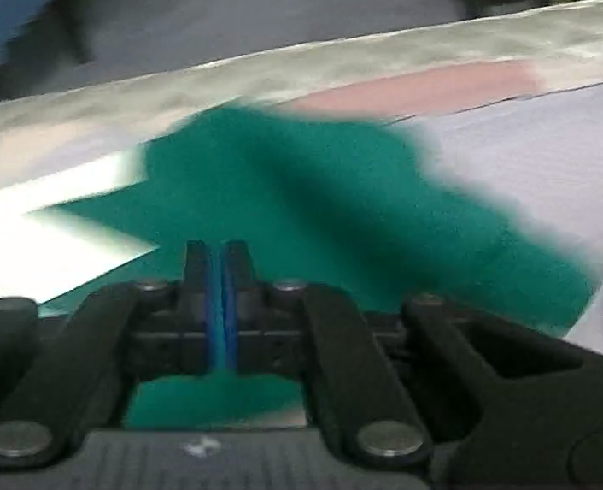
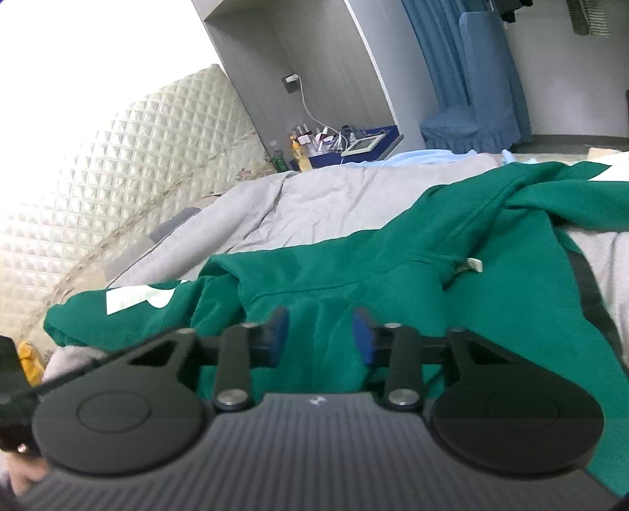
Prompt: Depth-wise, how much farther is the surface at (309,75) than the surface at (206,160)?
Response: 35.1 cm

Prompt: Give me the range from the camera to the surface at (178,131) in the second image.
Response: 100.2 cm

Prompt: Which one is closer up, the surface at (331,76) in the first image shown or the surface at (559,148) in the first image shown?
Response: The surface at (559,148) in the first image shown

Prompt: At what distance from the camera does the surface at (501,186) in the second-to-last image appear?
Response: 34.5 cm

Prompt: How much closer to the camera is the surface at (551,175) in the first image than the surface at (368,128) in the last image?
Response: 116.7 cm

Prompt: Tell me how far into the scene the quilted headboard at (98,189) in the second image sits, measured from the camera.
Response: 79.0 cm

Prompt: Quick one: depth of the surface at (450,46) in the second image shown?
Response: 159.4 cm

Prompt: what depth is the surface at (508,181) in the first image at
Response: 34.7 cm

